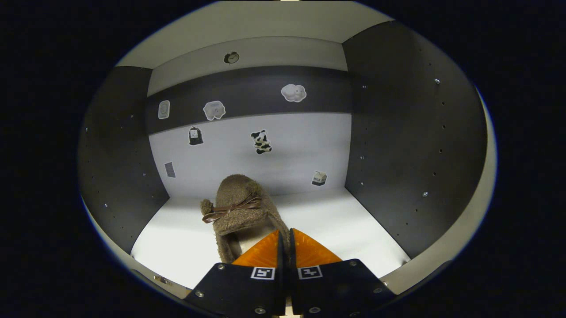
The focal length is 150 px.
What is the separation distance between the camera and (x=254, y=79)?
0.239m

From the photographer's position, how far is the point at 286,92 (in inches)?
10.11

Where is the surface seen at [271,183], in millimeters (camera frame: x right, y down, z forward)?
(-29, 58, 333)

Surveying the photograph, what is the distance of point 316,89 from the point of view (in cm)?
25.9

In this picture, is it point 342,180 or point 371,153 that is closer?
point 371,153

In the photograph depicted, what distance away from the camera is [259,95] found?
25.4cm

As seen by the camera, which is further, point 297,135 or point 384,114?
point 297,135

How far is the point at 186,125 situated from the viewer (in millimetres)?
254

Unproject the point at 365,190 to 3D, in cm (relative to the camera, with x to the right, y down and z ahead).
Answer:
(17.6, 6.9, 26.5)

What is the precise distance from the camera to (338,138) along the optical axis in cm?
30.7

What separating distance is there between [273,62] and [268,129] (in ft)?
0.565

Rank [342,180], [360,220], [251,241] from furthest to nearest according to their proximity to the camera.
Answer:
[342,180], [360,220], [251,241]

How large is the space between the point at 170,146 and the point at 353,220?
456mm

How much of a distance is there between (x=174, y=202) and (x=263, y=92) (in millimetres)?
399

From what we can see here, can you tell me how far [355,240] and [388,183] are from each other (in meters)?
0.125

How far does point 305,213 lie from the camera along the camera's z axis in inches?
10.84

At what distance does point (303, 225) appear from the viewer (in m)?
0.242

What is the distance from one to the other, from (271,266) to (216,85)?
33.9 centimetres

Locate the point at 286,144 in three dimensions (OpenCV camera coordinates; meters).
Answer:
(0.006, -0.045, 0.300)

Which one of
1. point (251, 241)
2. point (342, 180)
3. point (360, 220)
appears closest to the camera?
point (251, 241)

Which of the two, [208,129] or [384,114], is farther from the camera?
[208,129]

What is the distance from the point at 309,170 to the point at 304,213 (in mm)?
115

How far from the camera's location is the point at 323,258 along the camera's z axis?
77mm
